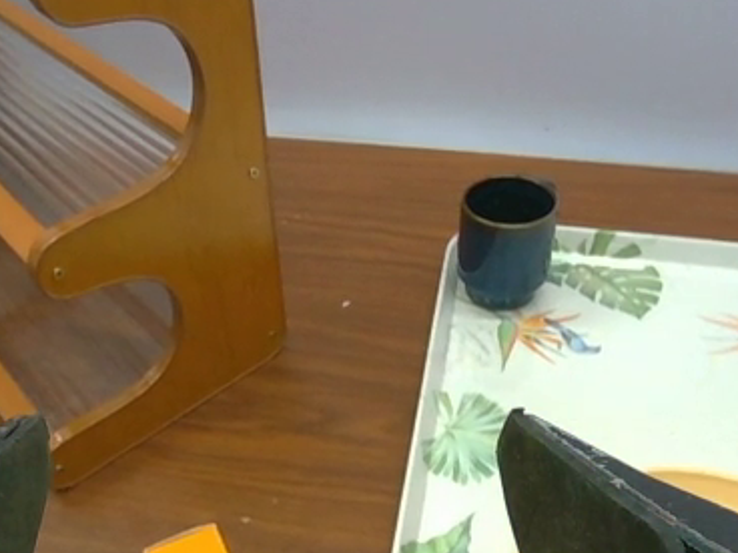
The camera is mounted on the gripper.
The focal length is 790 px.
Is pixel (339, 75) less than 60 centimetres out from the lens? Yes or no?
No.

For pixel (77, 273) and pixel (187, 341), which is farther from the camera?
Pixel (187, 341).

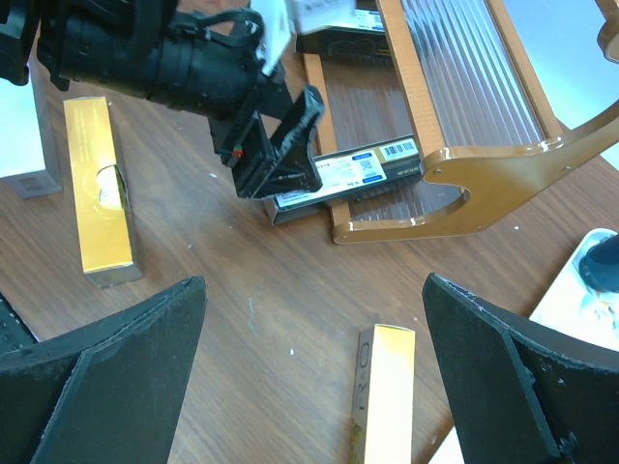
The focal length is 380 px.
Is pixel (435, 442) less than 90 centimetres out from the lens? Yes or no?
Yes.

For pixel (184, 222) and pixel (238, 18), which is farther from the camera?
Pixel (184, 222).

